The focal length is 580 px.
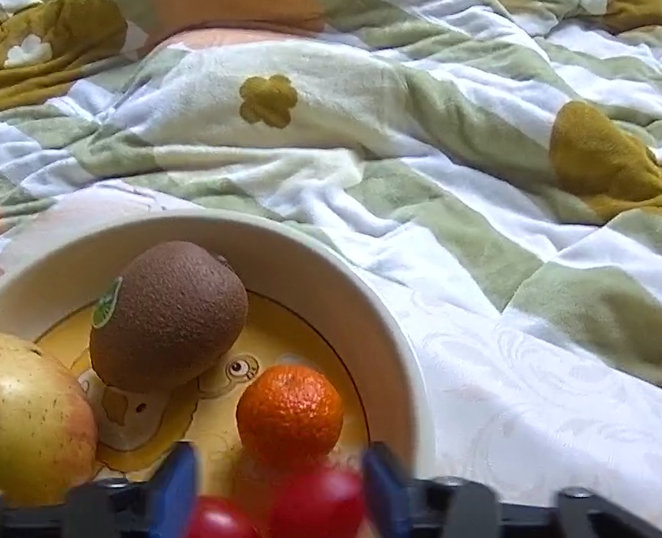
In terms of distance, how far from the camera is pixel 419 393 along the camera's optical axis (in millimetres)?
181

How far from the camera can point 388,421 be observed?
0.622ft

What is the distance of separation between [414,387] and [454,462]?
41 mm

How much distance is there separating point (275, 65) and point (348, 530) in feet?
1.792

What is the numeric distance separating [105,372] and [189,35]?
0.620 m

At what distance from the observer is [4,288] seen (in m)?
0.221

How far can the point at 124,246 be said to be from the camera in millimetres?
238

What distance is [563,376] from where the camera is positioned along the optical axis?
23.3 centimetres

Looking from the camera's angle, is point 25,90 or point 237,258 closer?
point 237,258

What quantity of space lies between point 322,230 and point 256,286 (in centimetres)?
28.3

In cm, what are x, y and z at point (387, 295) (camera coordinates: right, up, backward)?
(2.5, -1.2, -26.3)

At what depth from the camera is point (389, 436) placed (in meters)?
0.186

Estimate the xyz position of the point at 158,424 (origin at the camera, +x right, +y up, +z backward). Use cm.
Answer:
(-6.5, -5.8, -20.9)

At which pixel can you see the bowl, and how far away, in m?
(414, 400), 0.180 m

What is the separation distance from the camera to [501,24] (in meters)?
0.672

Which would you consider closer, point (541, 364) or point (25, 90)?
point (541, 364)

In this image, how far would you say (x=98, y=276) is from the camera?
0.787 feet

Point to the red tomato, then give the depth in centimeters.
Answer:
(314,516), 16.4 centimeters

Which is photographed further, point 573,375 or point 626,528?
point 573,375
